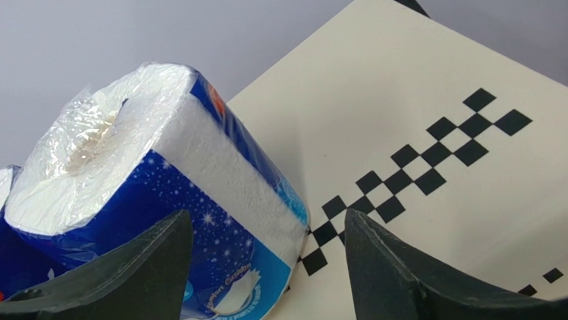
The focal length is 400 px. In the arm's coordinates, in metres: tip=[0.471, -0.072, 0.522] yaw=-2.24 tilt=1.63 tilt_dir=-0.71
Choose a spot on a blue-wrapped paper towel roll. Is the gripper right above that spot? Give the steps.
Blue-wrapped paper towel roll: at (145, 153)
Spot straight below the gripper: (341, 290)
Error right in the picture ≈ -0.025 m
Error up in the picture ≈ 0.011 m
Picture right, in the arm's axes = (cos(yaw), sin(yaw)) = (cos(-2.24), sin(-2.24)) = (-0.620, -0.784)
Picture up, in the arm's axes = (-sin(yaw), cos(yaw)) = (0.784, -0.620)
Move = error right * picture right + error up * picture up = -0.025 * (-0.620, -0.784) + 0.011 * (0.784, -0.620) = (0.024, 0.013) m
Target = tip + move = (0.471, -0.072) + (0.024, 0.013) = (0.495, -0.059) m
Length of the move = sqrt(0.024^2 + 0.013^2) = 0.027 m
Lined up (within 0.02 m)? 0.027 >= 0.02, so no
